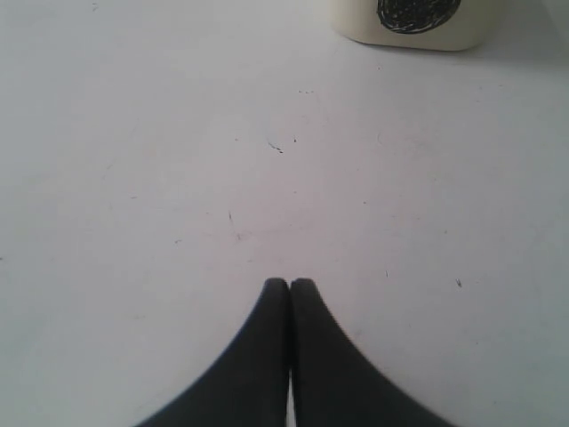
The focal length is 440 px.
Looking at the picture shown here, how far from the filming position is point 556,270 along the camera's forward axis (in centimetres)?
25.9

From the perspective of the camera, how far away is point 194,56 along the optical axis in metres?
0.383

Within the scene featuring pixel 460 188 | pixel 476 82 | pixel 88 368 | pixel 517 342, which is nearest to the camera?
pixel 88 368

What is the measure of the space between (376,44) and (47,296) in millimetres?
335

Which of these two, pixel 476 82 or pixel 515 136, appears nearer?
pixel 515 136

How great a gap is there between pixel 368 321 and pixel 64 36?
355 mm

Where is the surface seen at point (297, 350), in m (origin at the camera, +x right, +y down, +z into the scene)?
(0.003, 0.030, 0.085)

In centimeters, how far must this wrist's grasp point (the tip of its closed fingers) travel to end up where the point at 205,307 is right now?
12.0

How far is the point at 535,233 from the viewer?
10.89 inches

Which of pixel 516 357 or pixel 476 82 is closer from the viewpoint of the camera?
pixel 516 357

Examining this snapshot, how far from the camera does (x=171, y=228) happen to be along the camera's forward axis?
0.856 feet

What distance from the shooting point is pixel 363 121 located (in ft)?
1.106

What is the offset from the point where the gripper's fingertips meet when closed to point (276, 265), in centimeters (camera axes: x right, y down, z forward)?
(-0.5, 0.9, 12.8)

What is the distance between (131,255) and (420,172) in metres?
0.196

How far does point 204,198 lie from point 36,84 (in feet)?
0.589

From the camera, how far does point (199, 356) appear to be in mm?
213

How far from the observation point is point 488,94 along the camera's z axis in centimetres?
37.1

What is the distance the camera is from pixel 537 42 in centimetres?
43.4

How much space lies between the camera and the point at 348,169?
0.993 ft

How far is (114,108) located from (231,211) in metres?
0.135

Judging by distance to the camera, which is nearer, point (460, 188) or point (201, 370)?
point (201, 370)

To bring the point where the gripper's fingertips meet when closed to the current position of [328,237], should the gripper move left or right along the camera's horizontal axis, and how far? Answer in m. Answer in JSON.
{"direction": "right", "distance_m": 0.026}

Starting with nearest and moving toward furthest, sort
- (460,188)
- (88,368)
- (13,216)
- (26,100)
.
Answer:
(88,368) → (13,216) → (460,188) → (26,100)

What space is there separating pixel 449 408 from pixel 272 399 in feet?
0.569

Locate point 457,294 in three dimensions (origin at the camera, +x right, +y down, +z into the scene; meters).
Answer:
(0.096, 0.055, 0.244)

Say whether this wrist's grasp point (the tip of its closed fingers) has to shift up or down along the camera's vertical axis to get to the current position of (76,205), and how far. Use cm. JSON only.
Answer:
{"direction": "up", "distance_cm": 2.5}

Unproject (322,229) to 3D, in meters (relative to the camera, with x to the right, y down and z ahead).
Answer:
(0.024, 0.022, 0.267)
